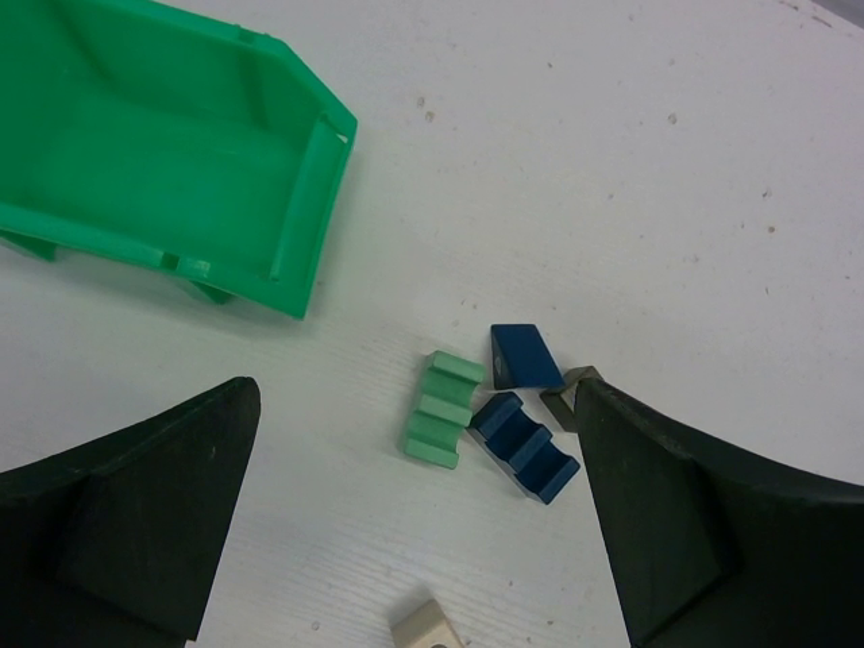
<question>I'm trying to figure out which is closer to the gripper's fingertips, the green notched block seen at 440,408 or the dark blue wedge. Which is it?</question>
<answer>The green notched block</answer>
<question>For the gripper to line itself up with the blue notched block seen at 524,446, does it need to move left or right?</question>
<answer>Right</answer>
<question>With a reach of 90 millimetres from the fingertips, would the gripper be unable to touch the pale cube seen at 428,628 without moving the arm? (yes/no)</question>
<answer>Yes</answer>
